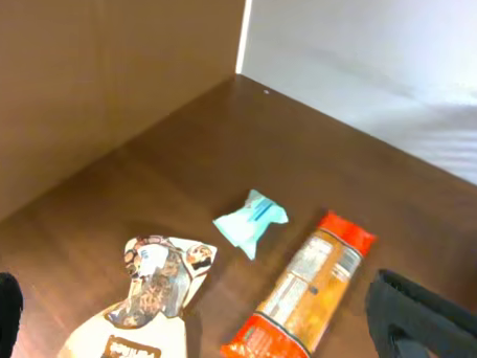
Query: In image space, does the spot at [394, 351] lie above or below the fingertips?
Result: Below
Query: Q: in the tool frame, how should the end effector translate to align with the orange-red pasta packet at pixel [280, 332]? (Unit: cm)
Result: Right 9.8 centimetres; down 30.1 centimetres
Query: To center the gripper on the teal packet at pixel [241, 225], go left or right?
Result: Right
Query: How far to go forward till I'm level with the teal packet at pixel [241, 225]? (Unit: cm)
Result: 36.7 centimetres
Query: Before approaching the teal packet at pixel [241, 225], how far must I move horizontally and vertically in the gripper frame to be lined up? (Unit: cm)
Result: Right 5.7 centimetres; down 23.8 centimetres
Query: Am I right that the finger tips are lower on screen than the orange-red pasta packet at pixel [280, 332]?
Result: No
